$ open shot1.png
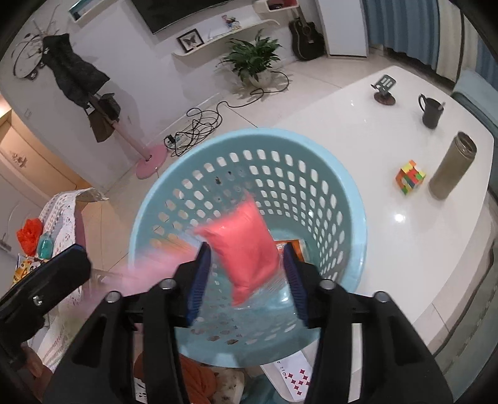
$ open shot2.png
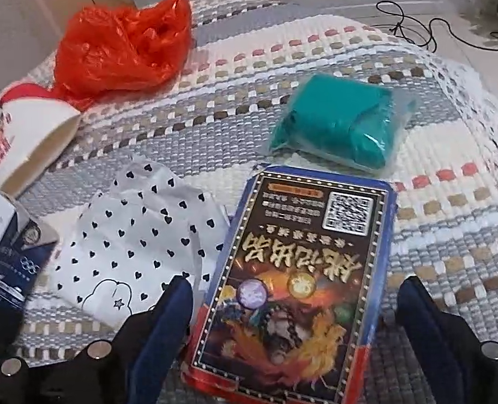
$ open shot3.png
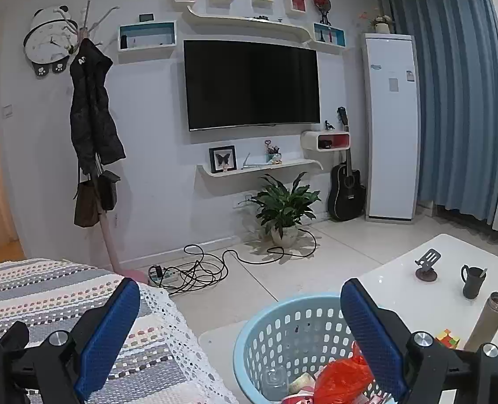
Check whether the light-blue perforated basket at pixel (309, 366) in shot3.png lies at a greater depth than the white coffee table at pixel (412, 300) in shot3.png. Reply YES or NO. NO
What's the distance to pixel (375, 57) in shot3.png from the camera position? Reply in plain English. Roughly 191.9 cm from the viewpoint.
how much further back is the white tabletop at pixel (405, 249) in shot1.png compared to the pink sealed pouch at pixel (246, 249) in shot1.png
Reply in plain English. Something like 18.9 cm.
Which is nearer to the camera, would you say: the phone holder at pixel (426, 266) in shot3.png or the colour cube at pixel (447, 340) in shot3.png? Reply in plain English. The closer one is the colour cube.
